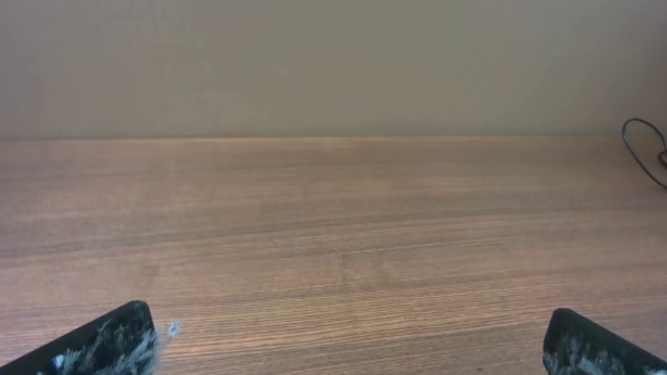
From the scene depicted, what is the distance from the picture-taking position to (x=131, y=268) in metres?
0.366

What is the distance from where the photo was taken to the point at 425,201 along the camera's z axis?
1.580 feet

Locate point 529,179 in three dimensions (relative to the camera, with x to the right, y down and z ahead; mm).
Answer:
(269, -11, 545)

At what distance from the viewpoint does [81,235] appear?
0.401 metres

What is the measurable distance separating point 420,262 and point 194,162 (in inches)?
12.69

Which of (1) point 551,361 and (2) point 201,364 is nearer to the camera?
(1) point 551,361

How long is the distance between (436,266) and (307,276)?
4.77 inches

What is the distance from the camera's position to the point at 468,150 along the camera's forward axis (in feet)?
2.012

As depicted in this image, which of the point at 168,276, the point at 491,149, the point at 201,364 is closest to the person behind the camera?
the point at 201,364

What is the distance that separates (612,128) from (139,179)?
0.781m

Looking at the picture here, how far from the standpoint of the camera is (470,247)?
41.0 centimetres

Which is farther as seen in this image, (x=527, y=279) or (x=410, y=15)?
(x=410, y=15)

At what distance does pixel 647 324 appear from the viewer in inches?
12.90

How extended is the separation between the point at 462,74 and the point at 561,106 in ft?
0.660

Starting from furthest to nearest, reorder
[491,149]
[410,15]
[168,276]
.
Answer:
[491,149] > [410,15] > [168,276]

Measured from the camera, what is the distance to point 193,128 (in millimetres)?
614

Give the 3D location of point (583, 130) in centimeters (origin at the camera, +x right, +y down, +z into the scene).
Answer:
(45.3, -10.4, 70.9)

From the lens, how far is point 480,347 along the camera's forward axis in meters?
0.303

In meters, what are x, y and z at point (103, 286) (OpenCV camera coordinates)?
(-0.188, 0.081, 0.345)

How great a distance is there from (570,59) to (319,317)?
59.5cm

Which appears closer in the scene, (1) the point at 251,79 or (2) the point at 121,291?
(2) the point at 121,291

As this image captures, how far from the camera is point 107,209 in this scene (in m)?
0.442

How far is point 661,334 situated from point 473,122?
0.425 meters
